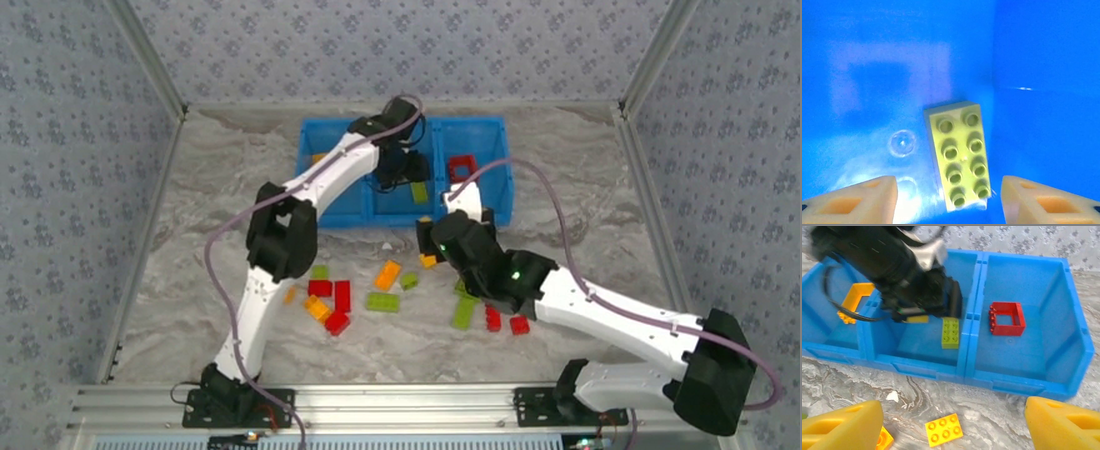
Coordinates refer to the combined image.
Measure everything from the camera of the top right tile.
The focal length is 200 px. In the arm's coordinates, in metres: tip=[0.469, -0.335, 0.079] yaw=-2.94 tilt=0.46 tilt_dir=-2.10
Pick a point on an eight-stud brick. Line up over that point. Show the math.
Eight-stud brick: at (959, 154)
Going straight down, the gripper lands at: (935, 166)
Gap right in the picture ≈ 0.014 m
Gap up in the picture ≈ 0.006 m
Picture right, in the arm's axes = (cos(yaw), sin(yaw)) = (cos(-2.94), sin(-2.94)) = (-0.980, -0.200)
Picture up, in the arm's axes = (-sin(yaw), cos(yaw)) = (0.200, -0.980)
Move = gap right × picture right + gap up × picture up = 0.014 × (-0.980, -0.200) + 0.006 × (0.200, -0.980) = (-0.013, -0.009) m
New position = tip + move = (0.469, -0.335) + (-0.013, -0.009) = (0.456, -0.344) m
Length of the move = √((-0.013)² + (-0.009)²) = 0.016 m
Already lined up (within 0.02 m)? 0.016 < 0.02, so yes
